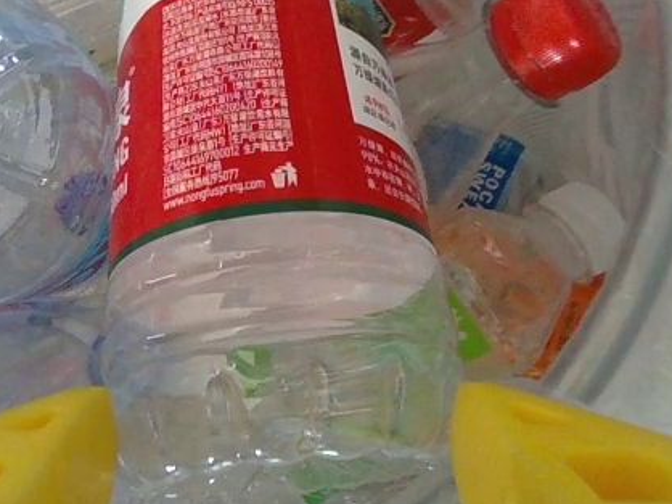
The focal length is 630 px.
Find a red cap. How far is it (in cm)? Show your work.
Position in the image: (555, 39)
Edges: (505, 66), (602, 1)
Size in the image = sqrt((602 - 505)^2 + (66 - 1)^2) = 117 px
Actual size: about 2.8 cm
Depth = focal length * actual size / size in the image = 630 * 2.8 / 117 = 15.1 cm
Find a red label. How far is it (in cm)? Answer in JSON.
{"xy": [237, 121], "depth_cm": 10.8}
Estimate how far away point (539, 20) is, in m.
0.148
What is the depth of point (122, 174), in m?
0.118
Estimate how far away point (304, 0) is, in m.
0.121
